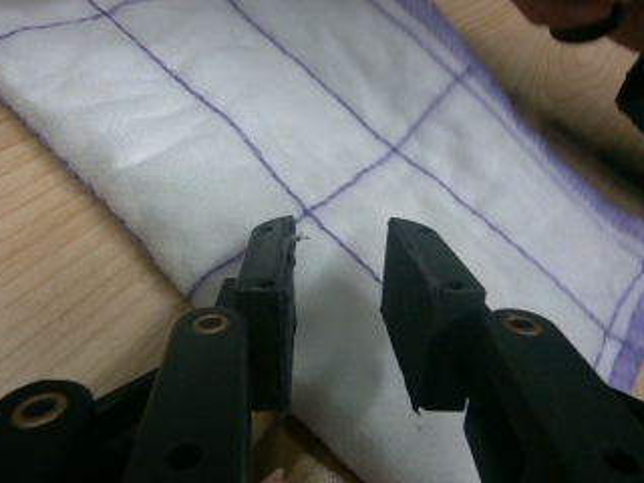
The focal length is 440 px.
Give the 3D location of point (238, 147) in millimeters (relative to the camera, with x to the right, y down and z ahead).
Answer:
(-26, -29, 134)

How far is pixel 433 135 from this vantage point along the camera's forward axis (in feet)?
0.561

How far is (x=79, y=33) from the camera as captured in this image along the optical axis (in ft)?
0.449

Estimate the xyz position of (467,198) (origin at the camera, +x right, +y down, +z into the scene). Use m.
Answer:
(0.052, -0.015, 0.159)

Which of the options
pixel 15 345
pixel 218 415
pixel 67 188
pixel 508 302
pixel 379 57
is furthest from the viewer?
pixel 379 57

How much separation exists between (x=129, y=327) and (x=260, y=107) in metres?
0.084

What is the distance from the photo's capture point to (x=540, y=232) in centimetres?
16.2

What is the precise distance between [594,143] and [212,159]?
17.9 centimetres

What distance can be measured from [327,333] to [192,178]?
58 millimetres

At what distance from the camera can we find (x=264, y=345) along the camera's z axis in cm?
7.4

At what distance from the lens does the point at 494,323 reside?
0.230 ft

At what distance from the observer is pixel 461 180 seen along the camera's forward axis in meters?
0.163

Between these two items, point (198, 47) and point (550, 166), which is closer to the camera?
point (198, 47)

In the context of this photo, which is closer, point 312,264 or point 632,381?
point 312,264

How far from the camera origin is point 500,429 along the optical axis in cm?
6.3

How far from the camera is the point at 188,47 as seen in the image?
150 millimetres

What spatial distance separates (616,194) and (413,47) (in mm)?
107

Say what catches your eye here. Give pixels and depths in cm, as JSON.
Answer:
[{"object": "cloth", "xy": [276, 111], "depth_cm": 14.9}]
